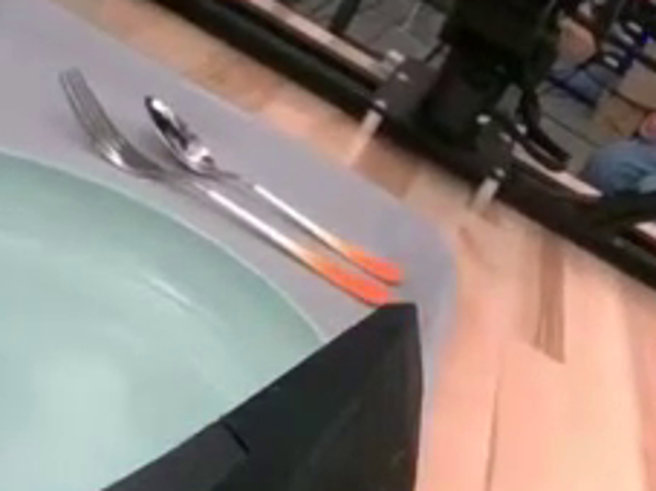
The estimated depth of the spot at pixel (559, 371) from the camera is 551 millimetres.
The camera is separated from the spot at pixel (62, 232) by 440 millimetres.
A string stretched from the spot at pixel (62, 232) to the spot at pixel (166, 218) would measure 48 millimetres.
